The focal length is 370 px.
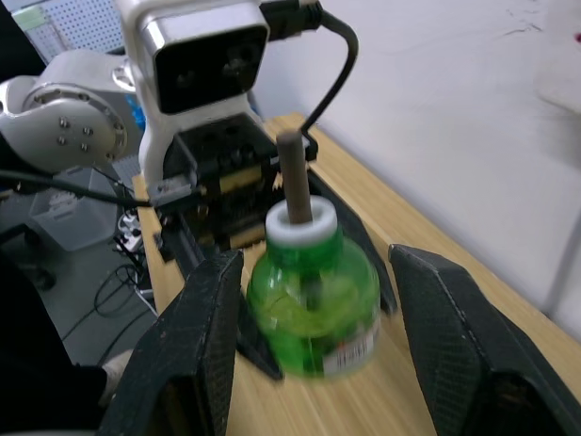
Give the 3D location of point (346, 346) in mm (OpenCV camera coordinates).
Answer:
(17, 39, 112)

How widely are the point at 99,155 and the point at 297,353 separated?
194 millimetres

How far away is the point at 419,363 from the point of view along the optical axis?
82 mm

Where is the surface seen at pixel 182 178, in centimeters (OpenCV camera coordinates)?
(-4.6, -1.7, 15.5)

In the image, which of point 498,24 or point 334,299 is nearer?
point 334,299

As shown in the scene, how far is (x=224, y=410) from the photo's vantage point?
0.070 meters

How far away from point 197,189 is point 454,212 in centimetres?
28.7

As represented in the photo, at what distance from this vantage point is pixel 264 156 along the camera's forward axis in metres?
0.152

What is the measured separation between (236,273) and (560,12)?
18.4 cm

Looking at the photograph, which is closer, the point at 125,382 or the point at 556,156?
the point at 125,382

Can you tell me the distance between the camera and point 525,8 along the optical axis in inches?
8.15

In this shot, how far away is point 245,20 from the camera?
12.2 cm

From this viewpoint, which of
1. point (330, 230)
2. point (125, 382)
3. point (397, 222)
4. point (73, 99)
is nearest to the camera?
point (125, 382)

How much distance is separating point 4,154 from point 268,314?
0.694 ft

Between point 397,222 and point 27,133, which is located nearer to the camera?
point 27,133

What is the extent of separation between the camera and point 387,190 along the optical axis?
0.426 metres

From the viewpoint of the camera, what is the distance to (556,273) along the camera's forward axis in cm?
26.6

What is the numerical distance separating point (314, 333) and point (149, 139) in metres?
0.115

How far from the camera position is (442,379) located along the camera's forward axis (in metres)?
0.070

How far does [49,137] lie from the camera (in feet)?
0.715

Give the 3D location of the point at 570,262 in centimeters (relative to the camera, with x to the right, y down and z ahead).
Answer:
(19.4, 3.1, 25.2)

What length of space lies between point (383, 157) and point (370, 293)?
0.351 metres

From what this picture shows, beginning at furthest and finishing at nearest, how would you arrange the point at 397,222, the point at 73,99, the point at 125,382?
the point at 397,222, the point at 73,99, the point at 125,382
